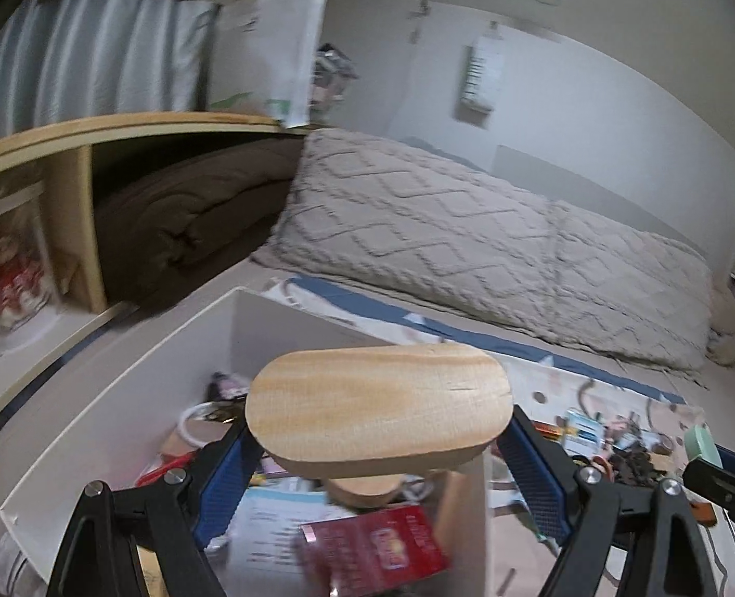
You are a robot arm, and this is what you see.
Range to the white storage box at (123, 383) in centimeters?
The white storage box at (123, 383) sits about 16.6 cm away.
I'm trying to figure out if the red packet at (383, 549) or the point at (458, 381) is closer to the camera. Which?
The point at (458, 381) is nearer the lens.
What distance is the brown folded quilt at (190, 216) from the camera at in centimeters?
Estimated at 41.1 cm.
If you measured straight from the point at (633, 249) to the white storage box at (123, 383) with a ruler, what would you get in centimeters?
About 103.4 cm apart.
